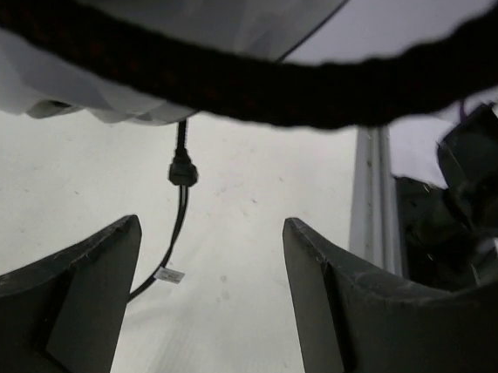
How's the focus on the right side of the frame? The right side is blurry and out of focus.
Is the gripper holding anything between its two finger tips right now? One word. No
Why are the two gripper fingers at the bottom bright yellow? They aren't yellow; both gripper fingers are dark grey or black.
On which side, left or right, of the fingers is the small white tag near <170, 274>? left
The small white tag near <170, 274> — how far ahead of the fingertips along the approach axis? about 0.039m
